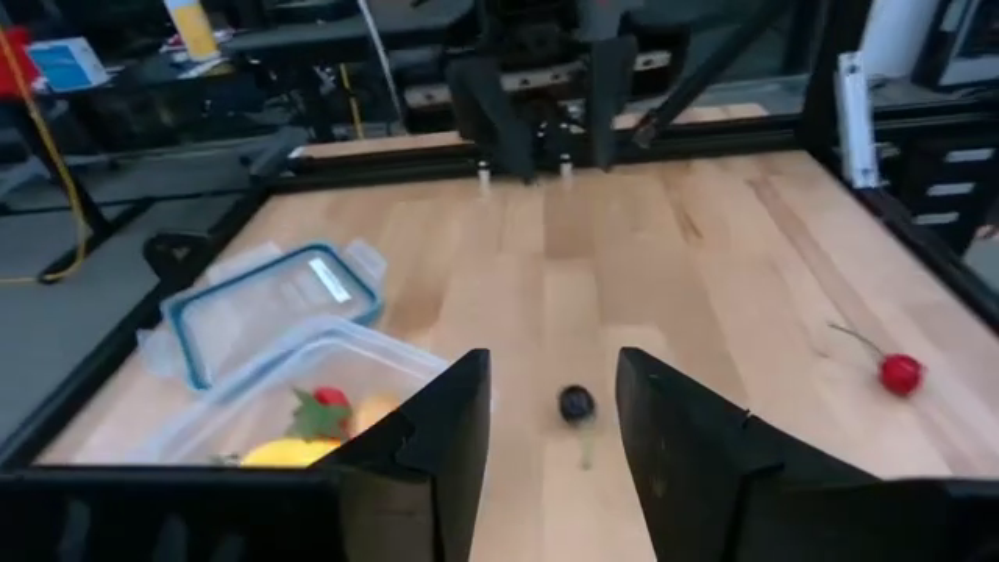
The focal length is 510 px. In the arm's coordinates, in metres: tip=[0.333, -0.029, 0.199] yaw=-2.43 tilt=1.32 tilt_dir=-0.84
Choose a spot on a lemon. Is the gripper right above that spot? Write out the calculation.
Lemon: pixel (286, 453)
Going straight down, the gripper lands: below the image
Error right in the image: about -0.160 m
Error up in the image: about 0.116 m
Image right, in the arm's axes = (cos(yaw), sin(yaw)) = (cos(-2.43), sin(-2.43)) = (-0.757, -0.653)
Image up, in the arm's axes = (-sin(yaw), cos(yaw)) = (0.653, -0.757)
Move = error right * image right + error up * image up = -0.160 * (-0.757, -0.653) + 0.116 * (0.653, -0.757) = (0.197, 0.017) m
Goal = tip + move = (0.333, -0.029) + (0.197, 0.017) = (0.530, -0.012) m
Distance to move = sqrt(0.197^2 + 0.017^2) = 0.198 m
Lined up (within 0.02 m)? 0.198 >= 0.02, so no
